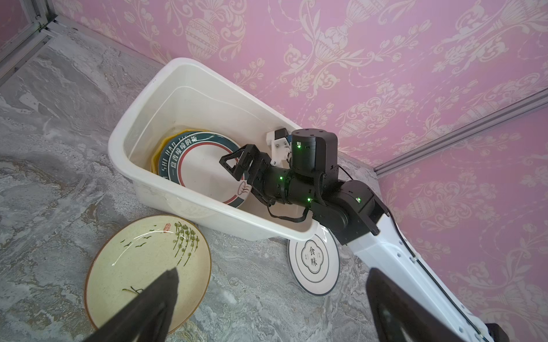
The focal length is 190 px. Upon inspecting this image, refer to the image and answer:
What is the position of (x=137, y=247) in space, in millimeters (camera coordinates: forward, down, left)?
(342, 125, 240)

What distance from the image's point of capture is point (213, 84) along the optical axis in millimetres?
371

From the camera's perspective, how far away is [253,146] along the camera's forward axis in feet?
1.195

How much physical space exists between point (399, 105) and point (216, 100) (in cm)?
58.2

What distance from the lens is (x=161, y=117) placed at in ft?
1.186

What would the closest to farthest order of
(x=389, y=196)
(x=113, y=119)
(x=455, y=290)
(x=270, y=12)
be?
(x=113, y=119)
(x=270, y=12)
(x=455, y=290)
(x=389, y=196)

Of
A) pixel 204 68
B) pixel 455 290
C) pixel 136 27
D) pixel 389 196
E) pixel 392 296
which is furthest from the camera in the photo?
pixel 389 196

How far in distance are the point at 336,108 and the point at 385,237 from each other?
48.9cm

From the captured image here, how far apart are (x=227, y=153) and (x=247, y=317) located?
330 millimetres

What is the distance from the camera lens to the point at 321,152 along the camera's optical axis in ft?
0.926

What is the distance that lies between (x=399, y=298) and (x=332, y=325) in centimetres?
53.4

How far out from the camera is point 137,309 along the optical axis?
0.069 m

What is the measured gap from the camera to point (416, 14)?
429 millimetres

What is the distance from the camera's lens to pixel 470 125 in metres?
0.687

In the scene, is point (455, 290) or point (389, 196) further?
point (389, 196)

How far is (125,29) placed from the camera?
46.9cm

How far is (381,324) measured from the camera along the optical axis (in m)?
0.084

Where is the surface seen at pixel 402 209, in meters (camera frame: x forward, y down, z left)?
(0.835, 0.152, -0.545)

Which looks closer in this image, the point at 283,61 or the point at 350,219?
the point at 350,219

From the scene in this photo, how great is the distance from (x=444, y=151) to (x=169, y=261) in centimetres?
96.8

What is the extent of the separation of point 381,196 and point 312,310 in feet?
2.109

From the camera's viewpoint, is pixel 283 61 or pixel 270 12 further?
pixel 283 61

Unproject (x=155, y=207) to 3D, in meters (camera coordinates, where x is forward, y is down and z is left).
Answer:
(0.371, 0.065, 0.226)
